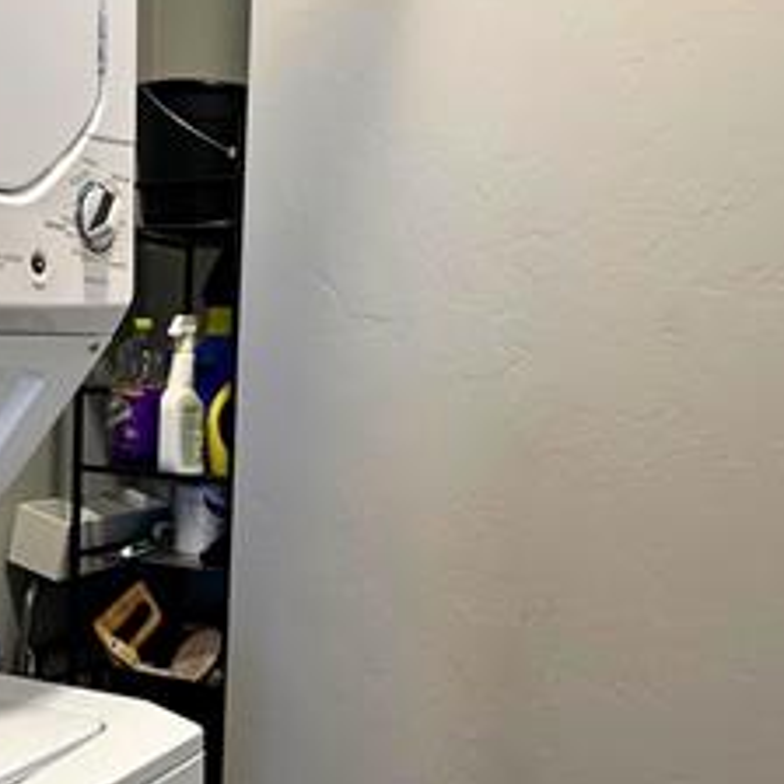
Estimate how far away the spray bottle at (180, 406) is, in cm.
211.5
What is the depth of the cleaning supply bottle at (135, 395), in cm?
220.5
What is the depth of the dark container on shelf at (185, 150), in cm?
214.3
